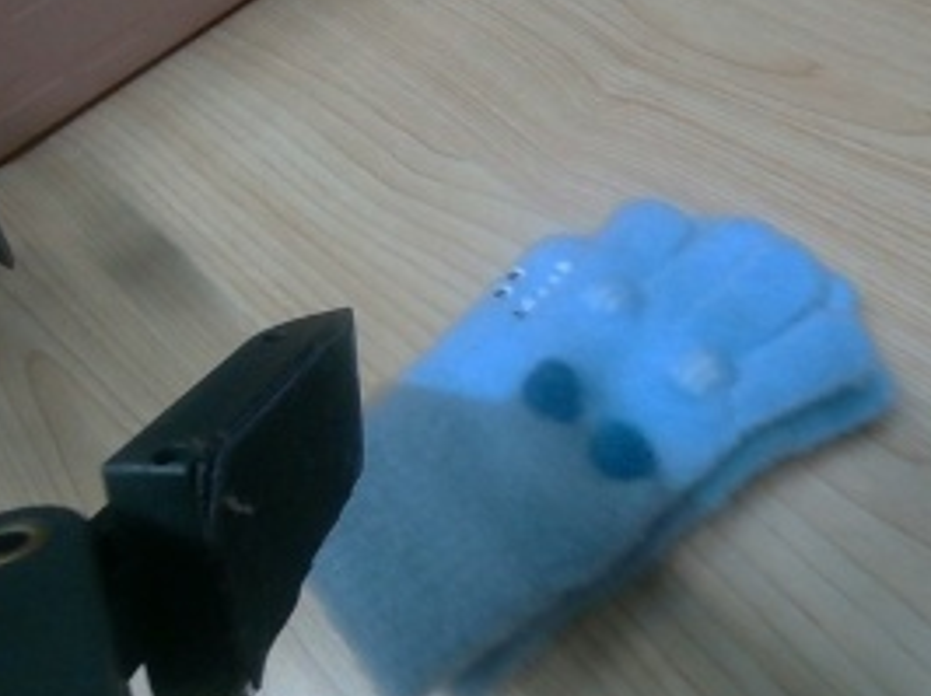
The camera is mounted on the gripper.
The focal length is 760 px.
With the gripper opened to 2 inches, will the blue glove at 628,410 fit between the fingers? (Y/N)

N.

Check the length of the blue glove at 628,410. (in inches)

5.1 inches.

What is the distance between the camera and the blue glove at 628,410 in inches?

6.3 inches.

